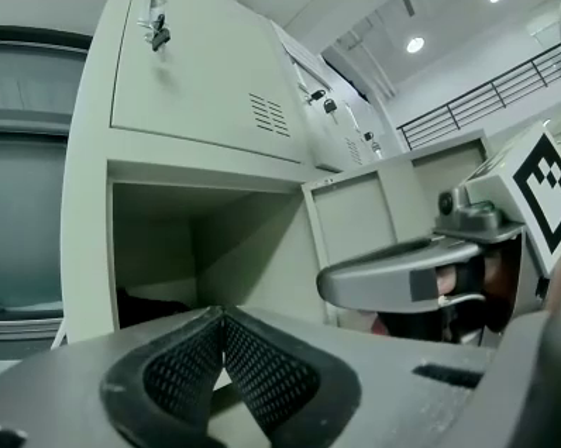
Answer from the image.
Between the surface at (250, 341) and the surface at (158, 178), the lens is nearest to the surface at (250, 341).
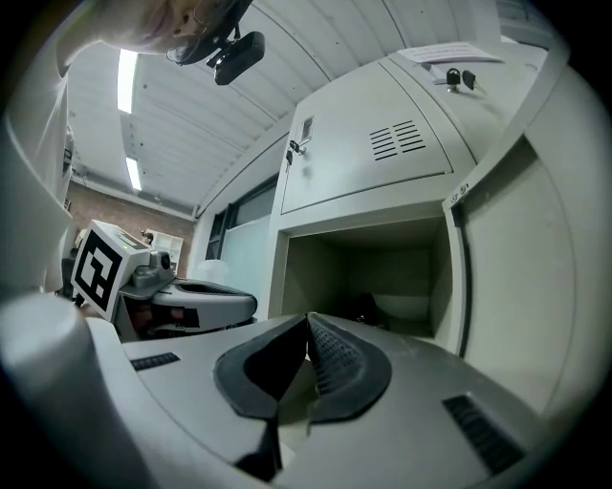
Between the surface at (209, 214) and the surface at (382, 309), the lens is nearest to the surface at (382, 309).
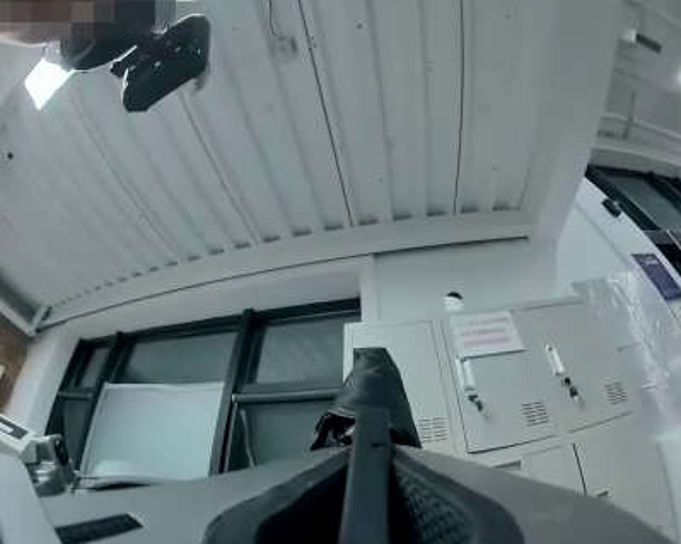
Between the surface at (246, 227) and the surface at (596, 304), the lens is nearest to the surface at (596, 304).
